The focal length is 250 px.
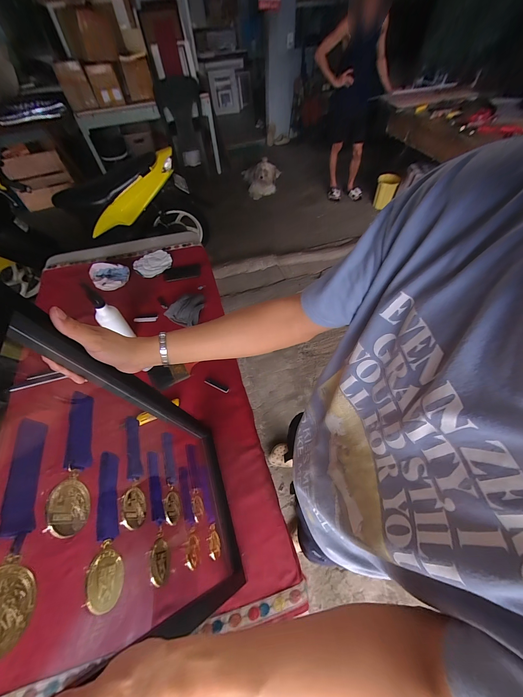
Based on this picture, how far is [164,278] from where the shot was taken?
1.082m

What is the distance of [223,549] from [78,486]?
0.402 metres

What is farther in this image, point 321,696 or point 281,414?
point 281,414

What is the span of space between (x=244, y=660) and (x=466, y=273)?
1.262ft

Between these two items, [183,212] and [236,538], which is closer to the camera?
[236,538]

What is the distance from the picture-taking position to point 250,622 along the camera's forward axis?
49.4cm

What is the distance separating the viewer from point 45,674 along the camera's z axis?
0.473m

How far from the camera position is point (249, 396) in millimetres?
1543

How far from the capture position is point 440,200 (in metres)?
0.219

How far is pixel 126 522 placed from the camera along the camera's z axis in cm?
31.7

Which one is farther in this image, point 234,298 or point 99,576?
point 234,298

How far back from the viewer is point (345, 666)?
0.237 meters

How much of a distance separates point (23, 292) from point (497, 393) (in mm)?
2693

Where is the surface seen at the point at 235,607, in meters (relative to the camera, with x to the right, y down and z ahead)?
(-0.051, 0.515, 0.506)

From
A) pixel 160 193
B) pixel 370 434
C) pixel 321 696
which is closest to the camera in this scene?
pixel 321 696

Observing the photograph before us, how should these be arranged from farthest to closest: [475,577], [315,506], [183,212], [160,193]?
1. [183,212]
2. [160,193]
3. [315,506]
4. [475,577]

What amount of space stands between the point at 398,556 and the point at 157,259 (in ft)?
4.093

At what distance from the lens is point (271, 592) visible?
519 millimetres

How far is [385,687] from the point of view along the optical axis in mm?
227

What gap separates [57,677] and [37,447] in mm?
590

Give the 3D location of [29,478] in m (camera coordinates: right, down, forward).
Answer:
(-0.203, 0.113, 0.222)

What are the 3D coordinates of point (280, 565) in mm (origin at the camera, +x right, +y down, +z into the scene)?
(41, 467, 547)

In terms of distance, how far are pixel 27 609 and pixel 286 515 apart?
120.8 cm
